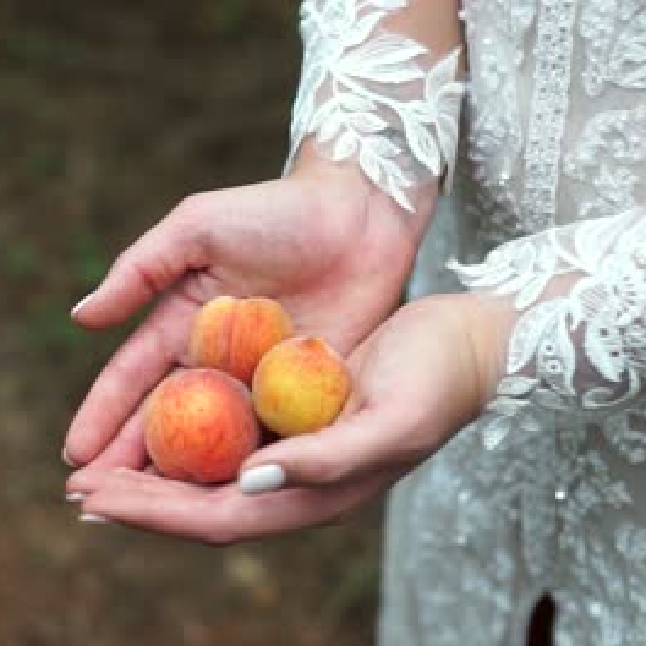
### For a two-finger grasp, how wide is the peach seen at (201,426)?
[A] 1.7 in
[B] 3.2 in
[A]

